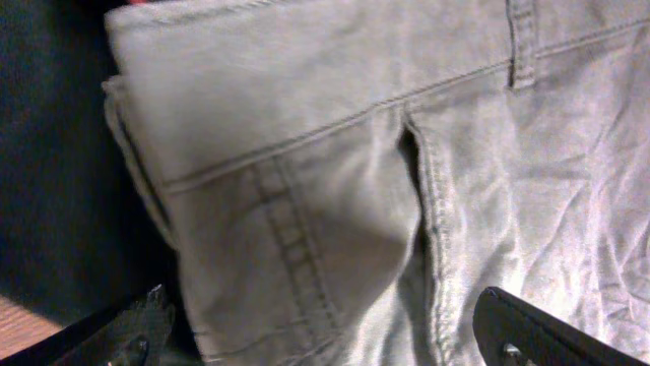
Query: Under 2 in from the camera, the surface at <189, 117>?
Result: no
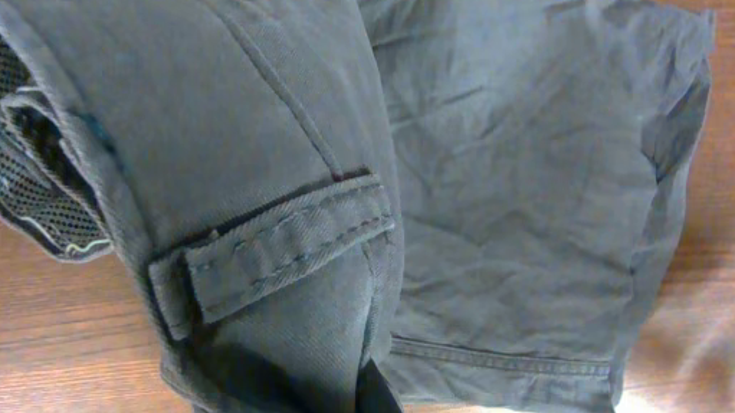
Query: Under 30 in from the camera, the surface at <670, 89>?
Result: yes
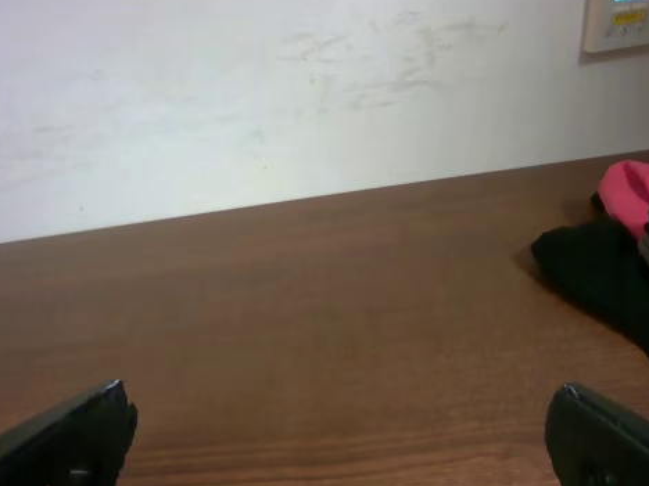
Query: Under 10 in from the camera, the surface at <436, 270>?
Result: no
